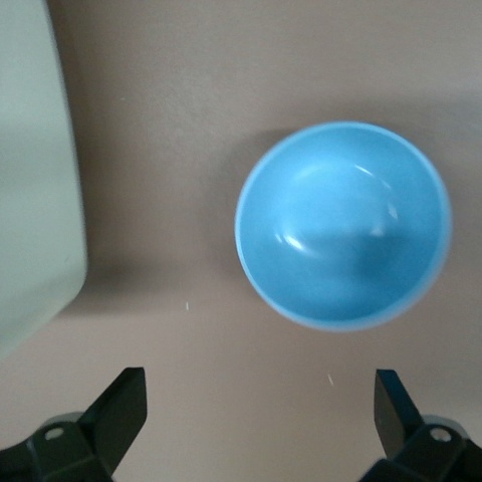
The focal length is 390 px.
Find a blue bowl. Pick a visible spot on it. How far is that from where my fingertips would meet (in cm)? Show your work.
Where the fingertips would meet: at (259, 392), depth ≈ 16.4 cm
Blue bowl: at (342, 223), depth ≈ 28.1 cm
Ahead = object depth - fingertip depth = 28.1 - 16.4 = 11.7 cm
Right of the fingertips ≈ 5.3 cm
Down from the fingertips ≈ -7.8 cm
Distance = √(ahead² + right² + down²) = √(11.7² + 5.3² + (-7.8)²) = 15.0 cm
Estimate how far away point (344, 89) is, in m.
0.267
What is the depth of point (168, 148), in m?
0.276
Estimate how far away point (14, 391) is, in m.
0.332
